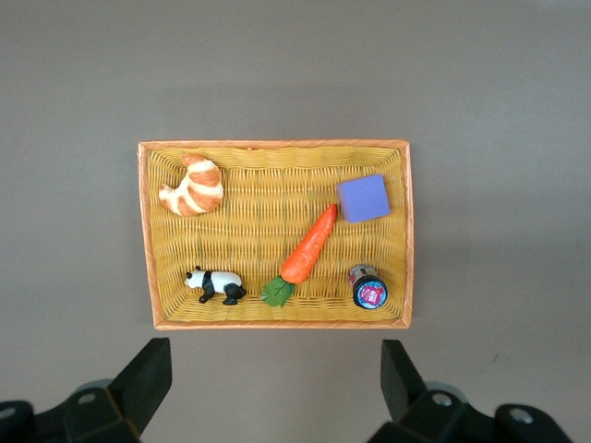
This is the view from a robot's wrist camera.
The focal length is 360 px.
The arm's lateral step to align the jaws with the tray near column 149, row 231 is 21.5 centimetres to the left.
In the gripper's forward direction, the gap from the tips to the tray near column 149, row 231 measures 37.5 centimetres.
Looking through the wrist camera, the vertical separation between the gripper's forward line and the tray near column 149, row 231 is 2.1 centimetres up.
